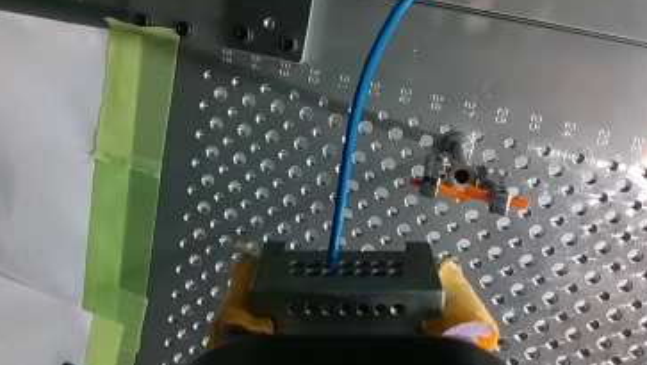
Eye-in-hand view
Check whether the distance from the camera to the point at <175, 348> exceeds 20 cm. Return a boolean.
true
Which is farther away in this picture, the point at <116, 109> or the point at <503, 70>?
the point at <116, 109>
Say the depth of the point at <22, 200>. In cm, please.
41.0 cm
